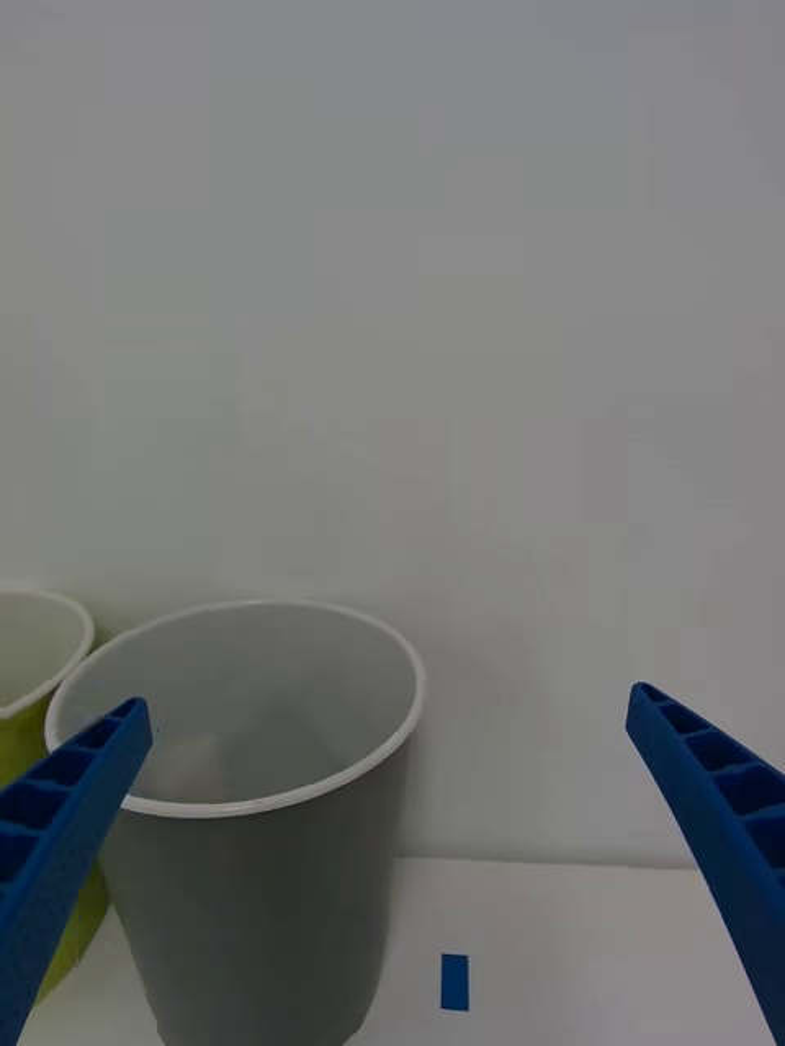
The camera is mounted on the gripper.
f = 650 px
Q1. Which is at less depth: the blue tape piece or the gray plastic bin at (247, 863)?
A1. gray plastic bin

